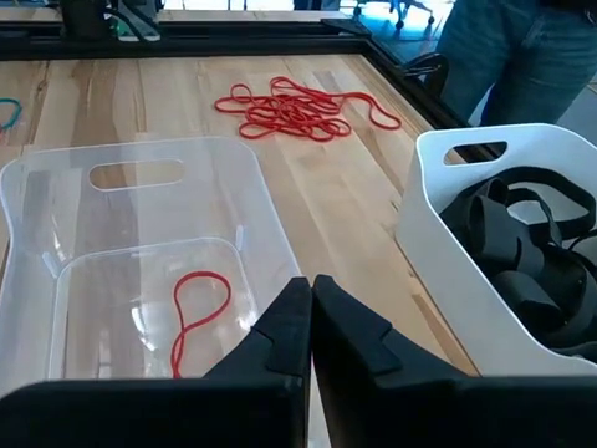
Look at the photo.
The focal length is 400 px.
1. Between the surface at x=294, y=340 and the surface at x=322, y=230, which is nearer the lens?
the surface at x=294, y=340
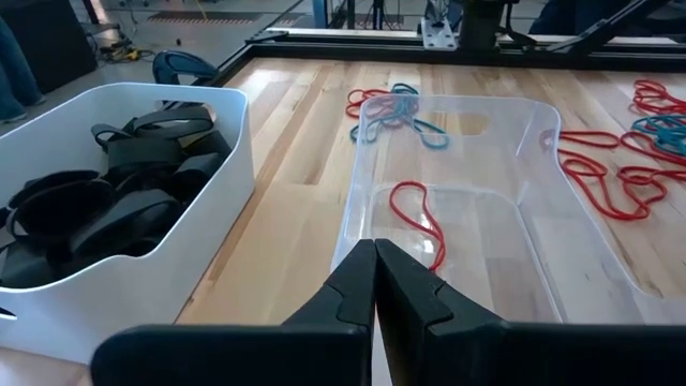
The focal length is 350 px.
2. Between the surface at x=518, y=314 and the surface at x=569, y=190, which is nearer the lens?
the surface at x=518, y=314
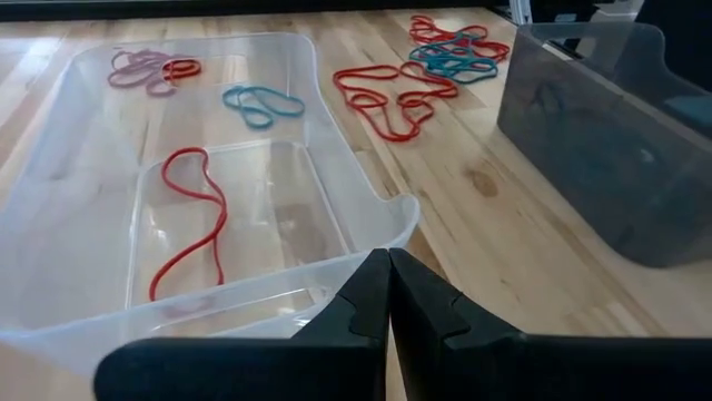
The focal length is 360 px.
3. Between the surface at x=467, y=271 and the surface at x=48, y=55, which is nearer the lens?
the surface at x=467, y=271
